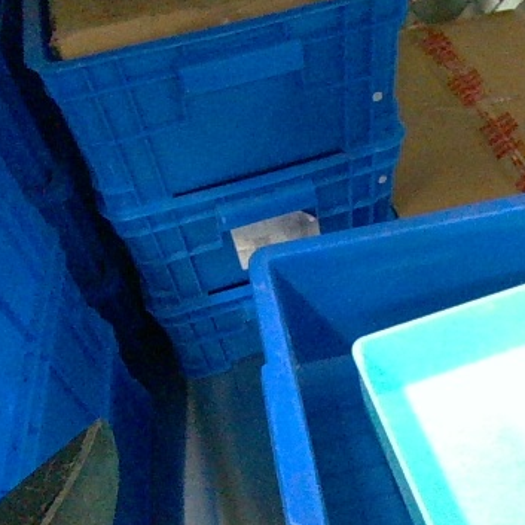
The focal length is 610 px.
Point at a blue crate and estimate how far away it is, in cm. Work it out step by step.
Location: (159, 134)
Opposite edges: (50, 92), (394, 64)
Apparent size = √((394 − 50)² + (92 − 64)²) = 345 px
Physical size ≈ 30.3 cm
Depth = focal length × physical size / apparent size = 610 × 30.3 / 345 = 53.6 cm
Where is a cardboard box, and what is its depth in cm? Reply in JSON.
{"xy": [503, 116], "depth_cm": 87.8}
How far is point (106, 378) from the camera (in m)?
0.647
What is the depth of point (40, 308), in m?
0.512
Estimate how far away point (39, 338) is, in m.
0.496
